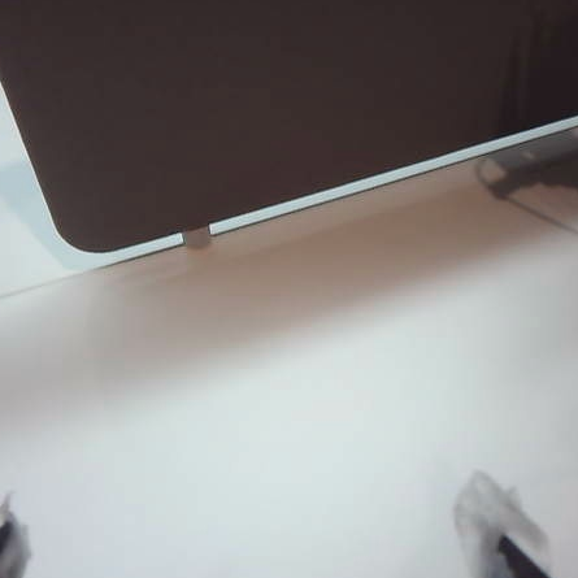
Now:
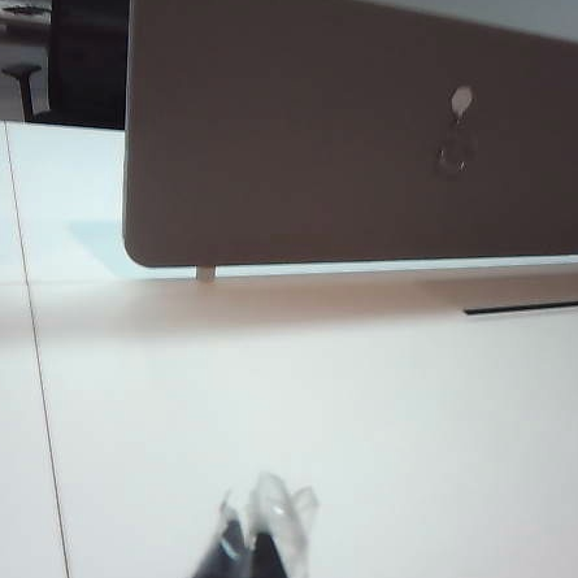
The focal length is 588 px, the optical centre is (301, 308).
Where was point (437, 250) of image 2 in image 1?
[536, 116]
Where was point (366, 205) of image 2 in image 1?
[427, 79]
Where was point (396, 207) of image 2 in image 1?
[474, 68]
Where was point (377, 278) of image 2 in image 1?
[449, 180]
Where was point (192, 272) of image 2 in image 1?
[177, 238]
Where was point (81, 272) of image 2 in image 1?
[15, 270]
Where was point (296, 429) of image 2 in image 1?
[373, 557]
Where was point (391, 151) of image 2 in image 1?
out of view
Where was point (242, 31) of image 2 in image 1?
out of view
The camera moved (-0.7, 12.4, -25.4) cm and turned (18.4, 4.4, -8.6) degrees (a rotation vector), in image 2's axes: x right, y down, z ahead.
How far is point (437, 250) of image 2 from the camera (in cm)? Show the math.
Match in image 1: (536, 116)
Lens distortion: small
Without the rotation = (536, 116) rotated by (-18.4, -4.4, 8.6) degrees = (487, 344)
Parallax in y = 344 − 250 = 94 px
Pixels from centre = 344 − 308 = 36 px
Depth = (focal length × move down − pixels from centre × move ahead) ÷ parallax = (588 × 12.4 − 36 × (-25.4)) ÷ 94 = (7291.2 − (-914.4)) ÷ 94 = 8205.6 ÷ 94 = 87.3 cm
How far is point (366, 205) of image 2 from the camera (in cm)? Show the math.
Match in image 1: (427, 79)
Lens distortion: small
Without the rotation = (427, 79) rotated by (-18.4, -4.4, 8.6) degrees = (391, 296)
Parallax in y = 296 − 205 = 91 px
Pixels from centre = 296 − 308 = -12 px
Depth = (focal length × move down − pixels from centre × move ahead) ÷ parallax = (588 × 12.4 − (-12) × (-25.4)) ÷ 91 = (7291.2 − 304.8) ÷ 91 = 6986.4 ÷ 91 = 76.8 cm
